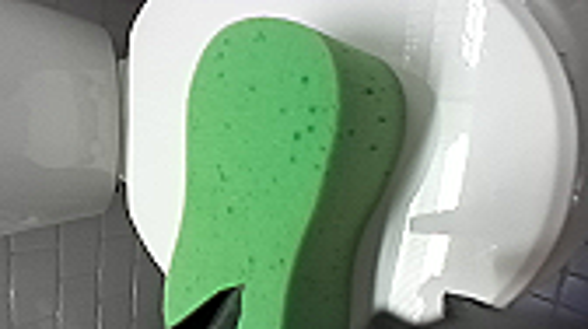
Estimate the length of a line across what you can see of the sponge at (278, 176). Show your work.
Actual size ≈ 11.5 cm
Edge pixels: (188, 165), (379, 189)
Size in pixels = √((379 − 188)² + (189 − 165)²) = 193 px
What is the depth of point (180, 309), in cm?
20.8
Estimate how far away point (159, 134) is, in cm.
37.0
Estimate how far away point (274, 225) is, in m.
0.148
